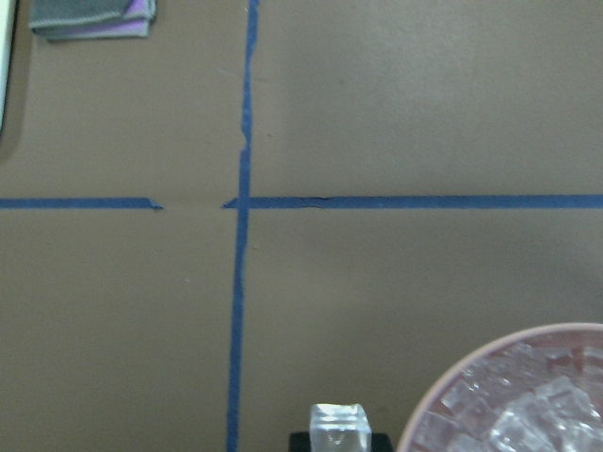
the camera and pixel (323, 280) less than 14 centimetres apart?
no

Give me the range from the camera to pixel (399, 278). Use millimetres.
336 millimetres

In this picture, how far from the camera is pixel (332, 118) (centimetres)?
36.4 centimetres

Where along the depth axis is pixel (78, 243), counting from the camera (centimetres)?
39.1 centimetres

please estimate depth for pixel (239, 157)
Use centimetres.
37.4 centimetres

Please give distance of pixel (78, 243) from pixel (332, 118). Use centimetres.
25.1 centimetres

